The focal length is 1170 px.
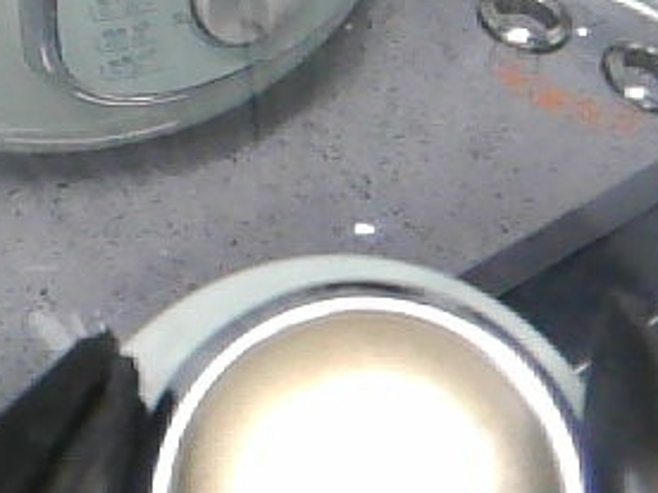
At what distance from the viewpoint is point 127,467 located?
0.356 feet

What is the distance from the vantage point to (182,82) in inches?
14.04

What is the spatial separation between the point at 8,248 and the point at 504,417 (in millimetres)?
299

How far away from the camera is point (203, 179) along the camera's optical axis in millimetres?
404

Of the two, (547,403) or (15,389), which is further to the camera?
(15,389)

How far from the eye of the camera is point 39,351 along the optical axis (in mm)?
364

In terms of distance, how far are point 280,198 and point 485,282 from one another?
7.6 cm

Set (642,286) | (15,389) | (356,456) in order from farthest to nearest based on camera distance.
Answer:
(642,286) > (15,389) > (356,456)

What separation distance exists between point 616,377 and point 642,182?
0.32 m

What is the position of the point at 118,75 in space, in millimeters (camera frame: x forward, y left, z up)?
(345, 62, 51)

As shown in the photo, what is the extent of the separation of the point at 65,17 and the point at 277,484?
0.798 feet

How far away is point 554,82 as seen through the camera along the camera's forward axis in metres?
0.44

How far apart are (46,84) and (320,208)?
10.3cm

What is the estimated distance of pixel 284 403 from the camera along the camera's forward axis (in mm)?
110

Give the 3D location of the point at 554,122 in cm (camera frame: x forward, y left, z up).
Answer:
(42.8, -8.4, 4.6)

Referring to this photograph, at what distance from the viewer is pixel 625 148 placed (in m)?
0.42

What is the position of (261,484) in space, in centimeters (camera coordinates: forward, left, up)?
(10.7, 0.6, -2.1)

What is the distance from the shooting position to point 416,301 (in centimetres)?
11.4

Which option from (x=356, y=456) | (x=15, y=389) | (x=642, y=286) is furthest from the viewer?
(x=642, y=286)

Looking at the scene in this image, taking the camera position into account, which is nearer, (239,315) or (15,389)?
(239,315)

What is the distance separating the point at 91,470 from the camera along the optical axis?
0.330 feet
